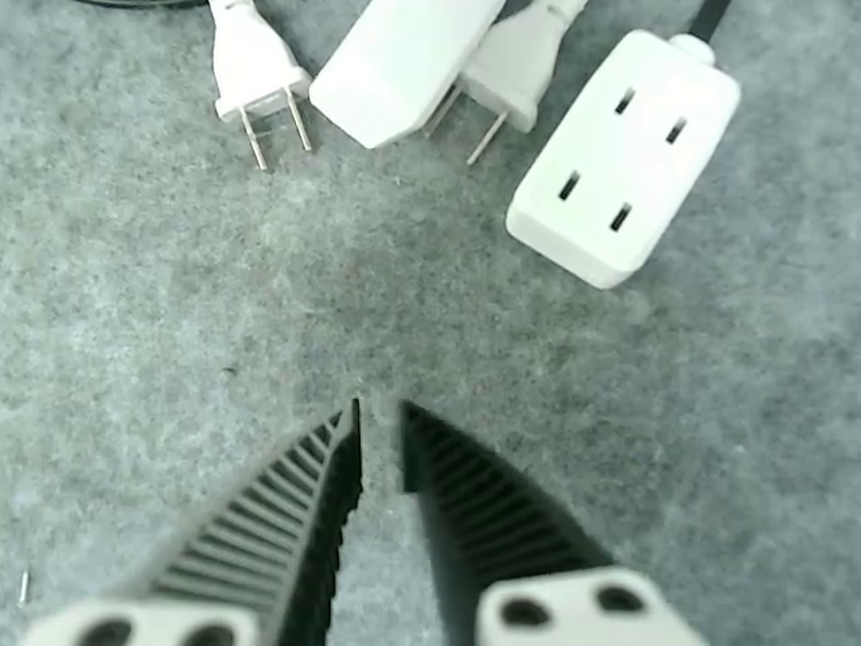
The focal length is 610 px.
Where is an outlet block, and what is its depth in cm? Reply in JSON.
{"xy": [622, 160], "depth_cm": 10.2}
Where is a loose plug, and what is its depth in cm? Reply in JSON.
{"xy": [252, 61], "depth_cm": 11.8}
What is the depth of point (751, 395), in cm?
11.7
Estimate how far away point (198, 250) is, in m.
0.13
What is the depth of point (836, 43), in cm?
11.6
